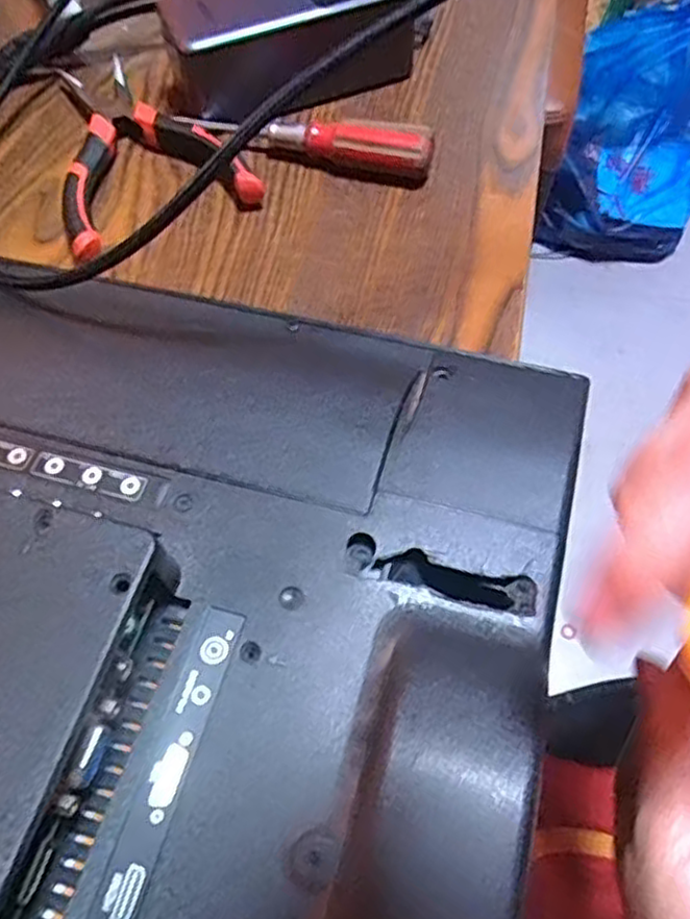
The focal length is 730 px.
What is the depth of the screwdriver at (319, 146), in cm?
37.3
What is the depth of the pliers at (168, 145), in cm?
38.1
